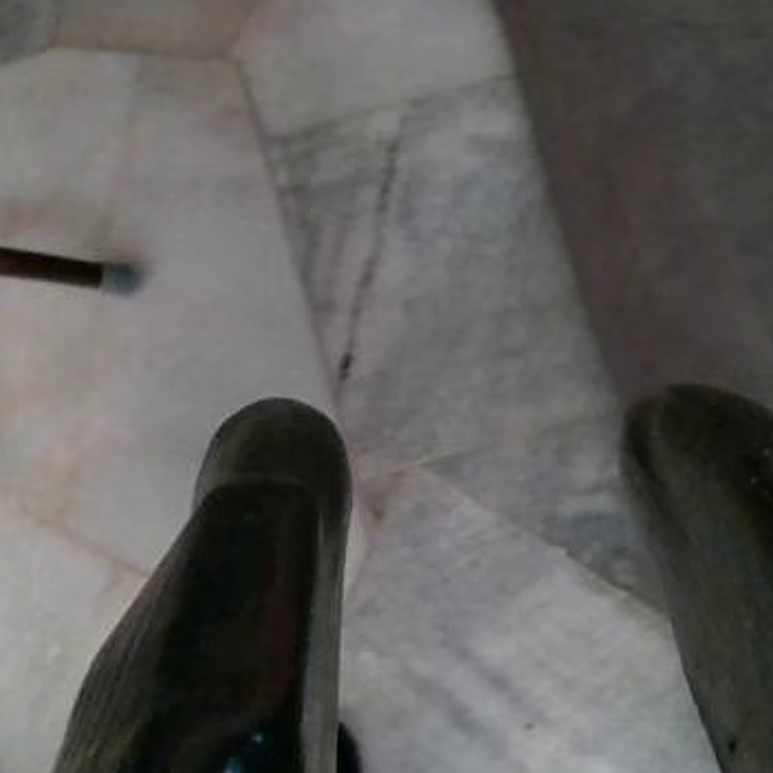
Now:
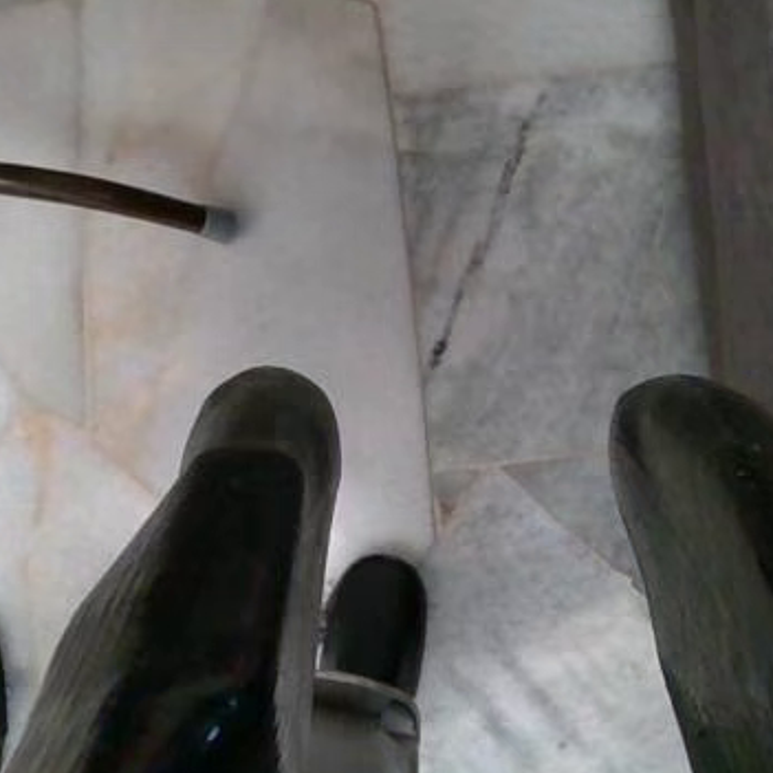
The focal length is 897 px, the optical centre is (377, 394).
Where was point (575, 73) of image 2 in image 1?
[431, 94]
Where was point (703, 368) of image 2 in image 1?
[593, 342]
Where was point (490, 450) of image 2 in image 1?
[410, 450]
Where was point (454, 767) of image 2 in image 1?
[428, 769]
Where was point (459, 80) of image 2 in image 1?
[324, 116]
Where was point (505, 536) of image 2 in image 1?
[438, 530]
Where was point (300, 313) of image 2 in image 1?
[208, 351]
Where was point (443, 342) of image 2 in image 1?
[348, 356]
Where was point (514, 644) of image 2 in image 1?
[464, 634]
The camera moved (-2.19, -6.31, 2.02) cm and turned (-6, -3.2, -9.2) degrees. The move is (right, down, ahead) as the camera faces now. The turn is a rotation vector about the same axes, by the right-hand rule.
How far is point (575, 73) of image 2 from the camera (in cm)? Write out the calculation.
Same point in image 1: (431, 94)
Lens distortion: small
Corrected for the turn = (431, 94) rotated by (6, 3.2, 9.2) degrees = (542, 1)
Shift in y = 1 - 73 = -72 px
Pixels from centre = 1 - 394 = -393 px
Depth = (focal length * move down - pixels from centre * move ahead) / shift = (897 * (-6.31) - (-393) * 2.02) / (-72) = (-5660.07 - (-793.86)) / (-72) = -4866.21 / (-72) = 67.6 cm
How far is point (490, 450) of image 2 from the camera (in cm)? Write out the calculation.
Same point in image 1: (410, 450)
Lens distortion: small
Corrected for the turn = (410, 450) rotated by (6, 3.2, 9.2) degrees = (458, 365)
Shift in y = 365 - 450 = -85 px
Pixels from centre = 365 - 394 = -29 px
Depth = (focal length * move down - pixels from centre * move ahead) / shift = (897 * (-6.31) - (-29) * 2.02) / (-85) = (-5660.07 - (-58.58)) / (-85) = -5601.49 / (-85) = 65.9 cm
